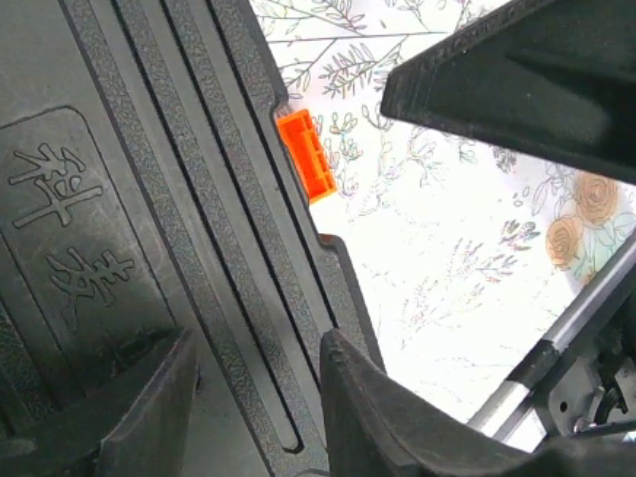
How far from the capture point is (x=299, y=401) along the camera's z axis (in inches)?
6.25

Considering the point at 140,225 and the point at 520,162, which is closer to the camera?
the point at 140,225

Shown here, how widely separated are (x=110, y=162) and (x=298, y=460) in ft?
0.314

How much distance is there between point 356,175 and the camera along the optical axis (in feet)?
0.831

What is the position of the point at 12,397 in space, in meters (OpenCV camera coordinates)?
(-0.068, 0.035, 0.118)

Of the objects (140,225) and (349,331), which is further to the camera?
(349,331)

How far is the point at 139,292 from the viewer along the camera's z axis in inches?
5.30

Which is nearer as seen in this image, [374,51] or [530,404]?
[374,51]

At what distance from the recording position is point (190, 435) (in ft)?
0.460

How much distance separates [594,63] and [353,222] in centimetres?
11.9

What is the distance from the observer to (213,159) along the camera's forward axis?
146 millimetres

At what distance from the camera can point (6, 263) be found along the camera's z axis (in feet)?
0.387

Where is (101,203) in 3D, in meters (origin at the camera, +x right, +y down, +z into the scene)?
(-0.051, -0.008, 0.130)

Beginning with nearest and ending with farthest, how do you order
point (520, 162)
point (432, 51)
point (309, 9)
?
point (432, 51), point (309, 9), point (520, 162)

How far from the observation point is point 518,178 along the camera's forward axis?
12.15 inches

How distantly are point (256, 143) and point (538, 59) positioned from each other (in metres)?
0.079

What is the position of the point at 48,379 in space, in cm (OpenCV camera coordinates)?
(-6.1, 3.2, 12.2)

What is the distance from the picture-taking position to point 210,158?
14.6cm

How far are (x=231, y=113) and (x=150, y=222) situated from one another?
3.6cm

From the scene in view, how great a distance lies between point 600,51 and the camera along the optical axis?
0.511ft

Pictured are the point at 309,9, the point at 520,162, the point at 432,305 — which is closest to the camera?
the point at 309,9

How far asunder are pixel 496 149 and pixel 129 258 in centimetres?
22.1

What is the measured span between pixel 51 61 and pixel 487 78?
11.3cm
